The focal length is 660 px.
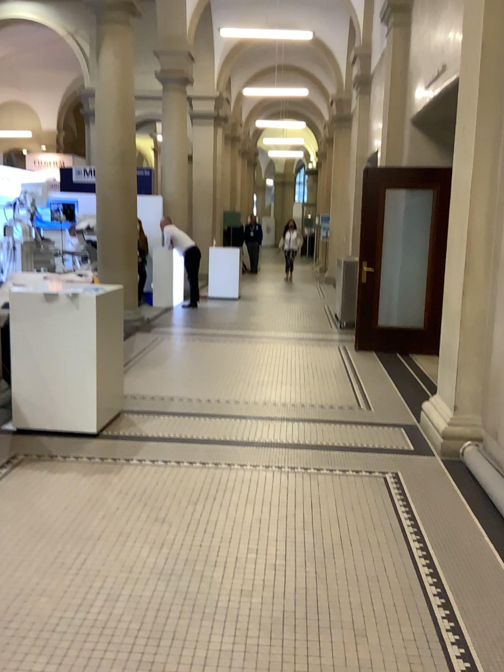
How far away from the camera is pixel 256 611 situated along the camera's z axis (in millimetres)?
2537

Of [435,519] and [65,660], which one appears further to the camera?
[435,519]

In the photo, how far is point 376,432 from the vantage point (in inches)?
182

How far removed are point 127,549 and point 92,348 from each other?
5.94 ft

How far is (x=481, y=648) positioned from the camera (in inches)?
92.5

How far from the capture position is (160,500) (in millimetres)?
3467

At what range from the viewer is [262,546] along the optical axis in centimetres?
301

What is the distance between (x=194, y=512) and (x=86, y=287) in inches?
75.9

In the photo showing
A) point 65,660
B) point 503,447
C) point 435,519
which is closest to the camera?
point 65,660

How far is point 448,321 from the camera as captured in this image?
456 centimetres

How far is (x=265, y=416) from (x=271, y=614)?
7.70 feet

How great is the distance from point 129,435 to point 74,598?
6.25 ft

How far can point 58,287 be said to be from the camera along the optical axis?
455cm

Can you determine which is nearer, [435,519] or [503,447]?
[435,519]

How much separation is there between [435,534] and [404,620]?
765 mm

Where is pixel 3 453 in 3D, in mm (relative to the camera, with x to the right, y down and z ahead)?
(-1496, 709, 3992)

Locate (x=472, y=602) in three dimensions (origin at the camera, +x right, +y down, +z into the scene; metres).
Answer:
(0.87, 1.05, 2.62)

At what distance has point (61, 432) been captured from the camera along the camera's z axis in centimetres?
452

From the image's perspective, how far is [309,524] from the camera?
10.6 ft

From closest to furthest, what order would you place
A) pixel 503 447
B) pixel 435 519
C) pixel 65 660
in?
1. pixel 65 660
2. pixel 435 519
3. pixel 503 447

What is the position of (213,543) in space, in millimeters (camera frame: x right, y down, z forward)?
(-177, 948, 3031)

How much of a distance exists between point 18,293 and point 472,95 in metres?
3.27
